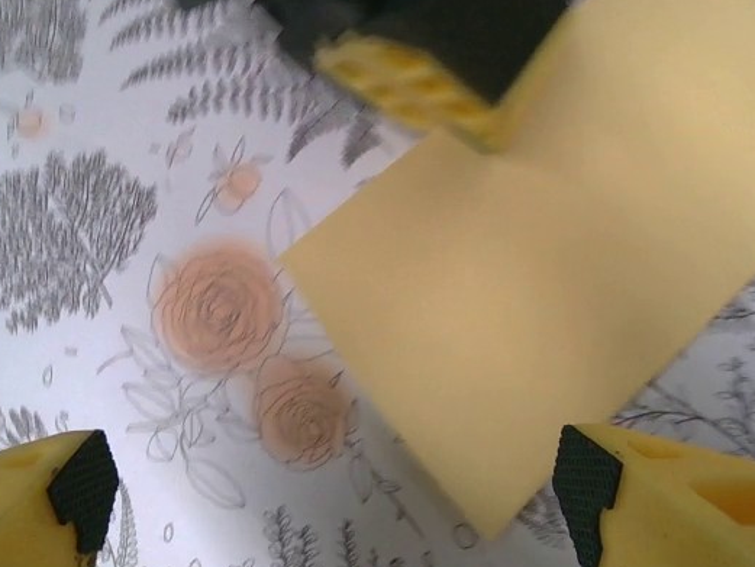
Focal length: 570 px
Measured only along the gripper's pointing direction, how far away from the fingertips is the yellow paper sheet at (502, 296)?
78 mm
To center the gripper on the yellow paper sheet, go left or right?
right
